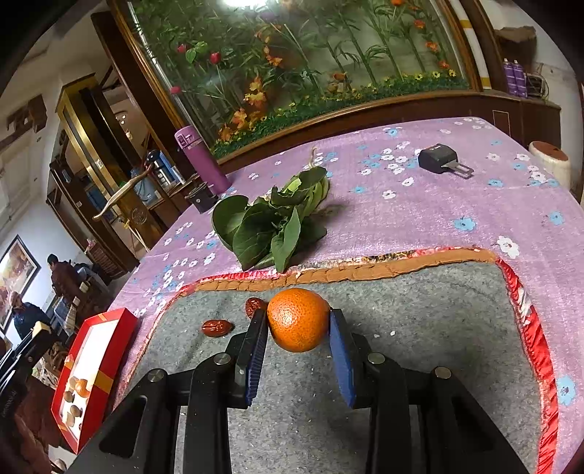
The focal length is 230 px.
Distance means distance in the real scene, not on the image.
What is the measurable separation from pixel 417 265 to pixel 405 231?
0.063 metres

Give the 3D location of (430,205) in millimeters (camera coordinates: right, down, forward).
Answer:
(155, -61, 215)

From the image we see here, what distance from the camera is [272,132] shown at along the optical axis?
1187mm

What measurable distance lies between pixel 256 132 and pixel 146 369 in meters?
1.354

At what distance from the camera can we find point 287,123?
3.756ft

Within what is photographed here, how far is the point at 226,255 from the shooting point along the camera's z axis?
32.4 cm

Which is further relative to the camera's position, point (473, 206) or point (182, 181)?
point (182, 181)

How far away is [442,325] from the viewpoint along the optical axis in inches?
4.81

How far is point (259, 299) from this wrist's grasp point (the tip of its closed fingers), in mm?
76

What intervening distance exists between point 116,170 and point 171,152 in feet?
2.721

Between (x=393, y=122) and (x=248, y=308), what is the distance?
1.208 m

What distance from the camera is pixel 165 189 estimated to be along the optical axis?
5.163 ft

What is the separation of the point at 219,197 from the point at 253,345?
1.829 feet

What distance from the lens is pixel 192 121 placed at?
1239 millimetres

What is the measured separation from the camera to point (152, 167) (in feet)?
3.142

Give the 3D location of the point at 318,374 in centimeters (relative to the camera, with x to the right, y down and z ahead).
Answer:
(1.7, 8.0, 14.1)

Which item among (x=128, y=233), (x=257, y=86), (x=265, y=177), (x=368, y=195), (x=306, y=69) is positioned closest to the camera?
(x=368, y=195)

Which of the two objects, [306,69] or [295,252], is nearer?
[295,252]

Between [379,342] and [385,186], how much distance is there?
0.725ft

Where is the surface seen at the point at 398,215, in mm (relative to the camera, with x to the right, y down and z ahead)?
(116, -49, 227)

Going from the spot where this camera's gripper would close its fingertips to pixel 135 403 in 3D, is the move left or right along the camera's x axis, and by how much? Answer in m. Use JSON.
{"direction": "left", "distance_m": 0.054}

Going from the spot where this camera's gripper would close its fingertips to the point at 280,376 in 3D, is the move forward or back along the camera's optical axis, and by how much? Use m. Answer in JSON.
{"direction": "forward", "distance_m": 0.022}

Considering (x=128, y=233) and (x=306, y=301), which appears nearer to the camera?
(x=306, y=301)

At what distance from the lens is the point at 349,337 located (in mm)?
91

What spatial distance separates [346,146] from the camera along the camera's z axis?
45.4cm

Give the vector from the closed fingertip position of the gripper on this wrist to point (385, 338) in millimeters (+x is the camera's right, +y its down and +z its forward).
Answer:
(62, 18, 8)

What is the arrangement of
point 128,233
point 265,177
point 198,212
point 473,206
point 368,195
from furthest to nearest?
1. point 128,233
2. point 198,212
3. point 265,177
4. point 368,195
5. point 473,206
